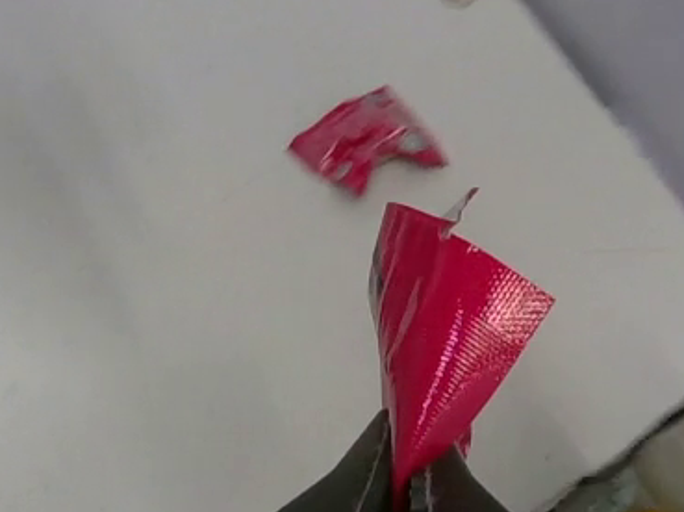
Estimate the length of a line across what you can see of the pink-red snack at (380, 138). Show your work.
Physical size ≈ 9.3 cm
Edge pixels: (308, 165), (419, 124)
Apparent size = √((419 - 308)² + (165 - 124)²) = 118 px
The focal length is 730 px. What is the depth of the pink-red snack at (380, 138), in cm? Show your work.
Depth = focal length × physical size / apparent size = 730 × 9.3 / 118 = 57.5 cm
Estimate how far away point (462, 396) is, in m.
0.118
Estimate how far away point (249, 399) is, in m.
0.472
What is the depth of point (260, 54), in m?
0.587
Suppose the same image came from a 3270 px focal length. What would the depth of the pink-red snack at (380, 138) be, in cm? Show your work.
Depth = focal length × physical size / apparent size = 3270 × 9.3 / 118 = 257.7 cm
